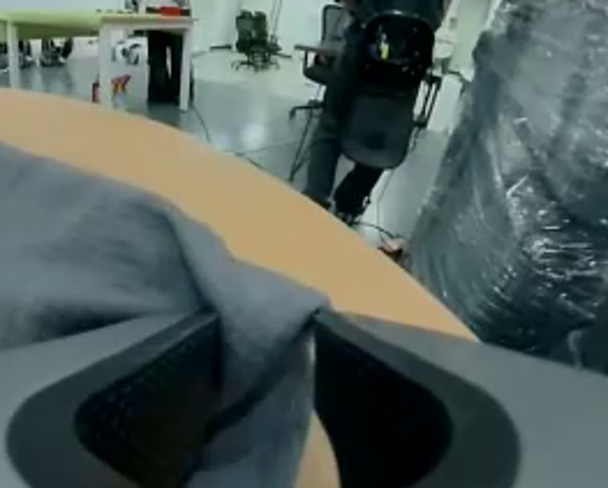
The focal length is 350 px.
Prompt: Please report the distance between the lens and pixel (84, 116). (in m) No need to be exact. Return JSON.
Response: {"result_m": 0.31}

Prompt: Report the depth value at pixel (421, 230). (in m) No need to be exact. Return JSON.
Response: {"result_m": 1.03}

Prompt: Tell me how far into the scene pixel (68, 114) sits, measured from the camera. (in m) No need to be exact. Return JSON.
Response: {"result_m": 0.31}

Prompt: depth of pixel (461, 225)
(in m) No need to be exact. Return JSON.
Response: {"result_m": 0.77}

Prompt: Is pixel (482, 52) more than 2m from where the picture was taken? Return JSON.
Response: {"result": false}

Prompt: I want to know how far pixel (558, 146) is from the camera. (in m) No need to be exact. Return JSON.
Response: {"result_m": 0.53}

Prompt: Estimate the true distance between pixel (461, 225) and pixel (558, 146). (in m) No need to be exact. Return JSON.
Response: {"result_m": 0.28}

